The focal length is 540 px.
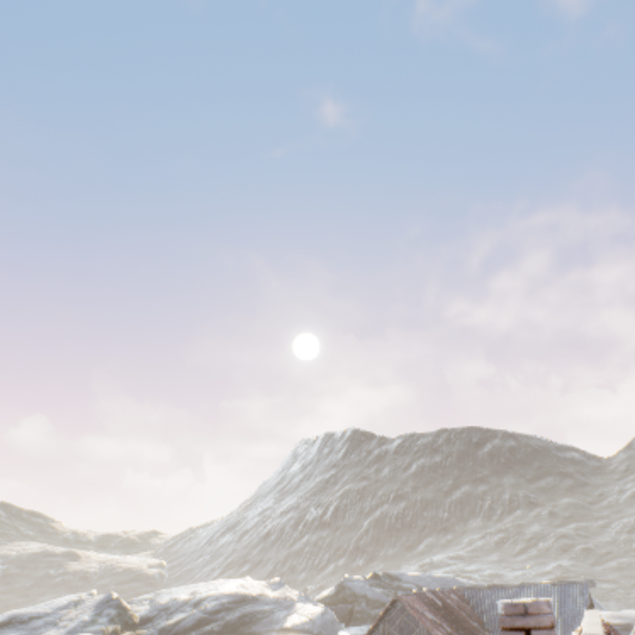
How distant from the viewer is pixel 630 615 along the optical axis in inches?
1560

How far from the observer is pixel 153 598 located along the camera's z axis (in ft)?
135

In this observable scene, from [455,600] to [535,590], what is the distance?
4.45m

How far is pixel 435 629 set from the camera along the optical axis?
77.0 feet

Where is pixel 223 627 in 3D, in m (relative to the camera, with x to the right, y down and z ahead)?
(-6.56, 21.92, 35.23)

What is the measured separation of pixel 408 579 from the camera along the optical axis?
44.8m

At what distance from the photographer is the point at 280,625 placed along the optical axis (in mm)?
35811

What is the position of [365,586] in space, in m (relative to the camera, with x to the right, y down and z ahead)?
(4.26, 23.83, 44.02)

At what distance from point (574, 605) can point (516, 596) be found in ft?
10.4

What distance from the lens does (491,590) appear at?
2915 cm

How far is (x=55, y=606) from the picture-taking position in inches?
1341

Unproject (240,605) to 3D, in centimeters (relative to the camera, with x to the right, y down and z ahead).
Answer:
(-575, 2187, 3799)

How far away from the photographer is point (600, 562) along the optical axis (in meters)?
72.9

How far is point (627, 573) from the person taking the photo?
66988 mm
